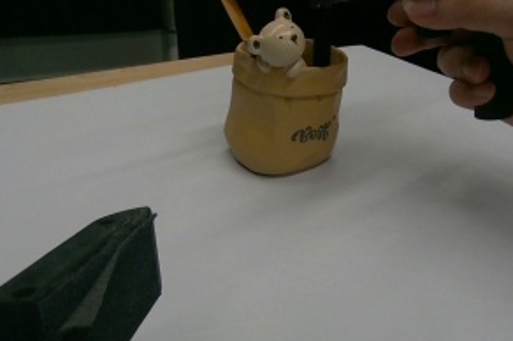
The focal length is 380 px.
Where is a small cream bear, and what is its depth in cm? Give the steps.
Location: (276, 46)
Opposite edges: (265, 26), (296, 74)
Size in pixels = √((296 − 265)² + (74 − 26)²) = 57 px
Actual size ≈ 3.2 cm
Depth = focal length × actual size ÷ size in pixels = 380 × 3.2 ÷ 57 = 21.3 cm
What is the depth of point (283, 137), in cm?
25.4
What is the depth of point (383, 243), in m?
0.233
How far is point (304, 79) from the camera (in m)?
0.237
